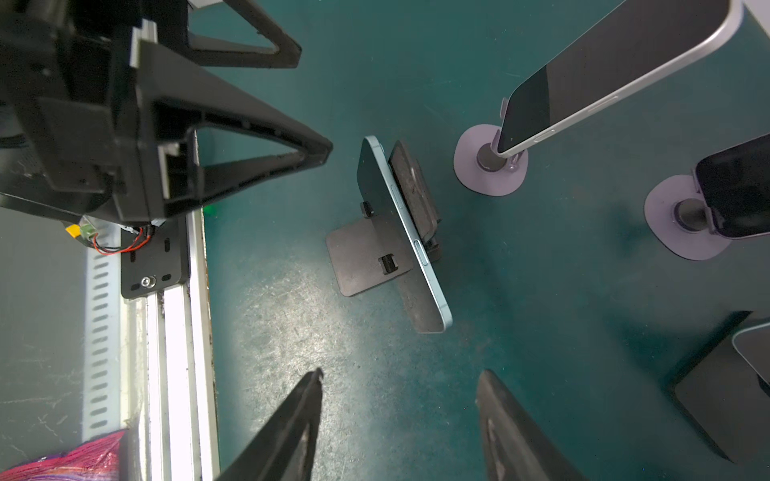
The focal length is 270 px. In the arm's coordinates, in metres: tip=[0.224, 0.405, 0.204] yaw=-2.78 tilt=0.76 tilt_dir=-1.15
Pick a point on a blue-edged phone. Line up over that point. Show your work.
Blue-edged phone: pixel (426, 306)
Going straight down, the gripper lands at: (406, 341)
Error right in the picture ~ 0.016 m
Error up in the picture ~ 0.029 m
Picture right, in the arm's axes = (cos(yaw), sin(yaw)) = (cos(-2.78), sin(-2.78)) = (-0.935, -0.354)
Picture up, in the arm's axes = (-sin(yaw), cos(yaw)) = (0.354, -0.935)
Move = error right * picture right + error up * picture up = 0.016 * (-0.935, -0.354) + 0.029 * (0.354, -0.935) = (-0.005, -0.033) m
Goal = tip + move = (0.224, 0.405) + (-0.005, -0.033) = (0.219, 0.372) m
Distance to move = sqrt((-0.005)**2 + (-0.033)**2) = 0.033 m
Lined up already (within 0.02 m)? 0.033 >= 0.02, so no
